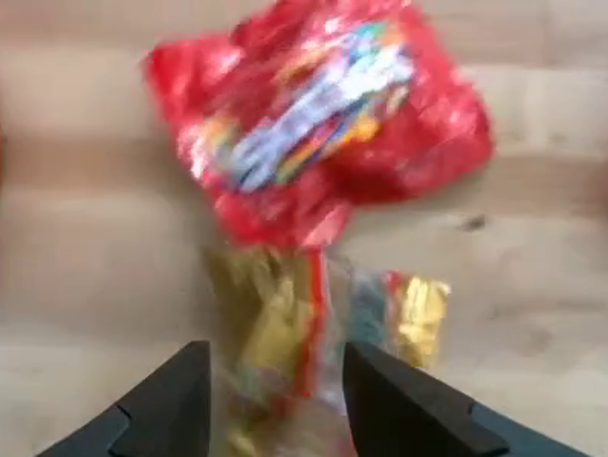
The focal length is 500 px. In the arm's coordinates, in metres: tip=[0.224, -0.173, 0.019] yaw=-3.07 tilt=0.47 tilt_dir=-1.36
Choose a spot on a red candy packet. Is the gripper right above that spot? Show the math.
Red candy packet: at (324, 112)
Spot straight below the gripper: (280, 358)
Error right in the picture ≈ 0.011 m
Error up in the picture ≈ 0.061 m
Picture right, in the arm's axes = (cos(yaw), sin(yaw)) = (cos(-3.07), sin(-3.07)) = (-0.997, -0.072)
Picture up, in the arm's axes = (-sin(yaw), cos(yaw)) = (0.072, -0.997)
Move = error right × picture right + error up × picture up = 0.011 × (-0.997, -0.072) + 0.061 × (0.072, -0.997) = (-0.007, -0.062) m
Target = tip + move = (0.224, -0.173) + (-0.007, -0.062) = (0.217, -0.235) m
Length of the move = √((-0.007)² + (-0.062)²) = 0.062 m
Lined up (within 0.02 m)? 0.062 ≥ 0.02, so no
